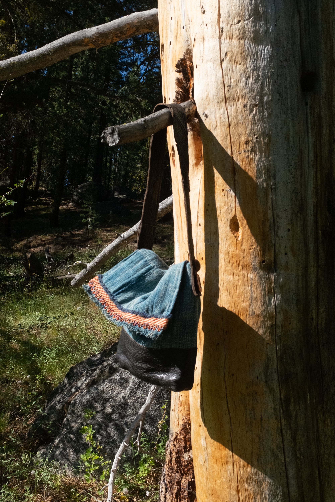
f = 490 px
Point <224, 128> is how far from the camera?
The photo places point <224, 128> at a depth of 40.0 in.
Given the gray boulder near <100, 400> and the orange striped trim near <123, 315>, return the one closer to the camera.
Comparing the gray boulder near <100, 400> and the orange striped trim near <123, 315>, the smaller distance from the camera belongs to the orange striped trim.
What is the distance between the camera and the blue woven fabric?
Looking through the camera, the blue woven fabric is about 39.8 in away.
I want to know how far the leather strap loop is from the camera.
In camera coordinates, the leather strap loop has a depth of 44.7 in.
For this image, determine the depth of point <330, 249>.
The camera sees point <330, 249> at a depth of 41.1 in.
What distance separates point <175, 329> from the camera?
Point <175, 329> lies at roughly 39.2 in from the camera.
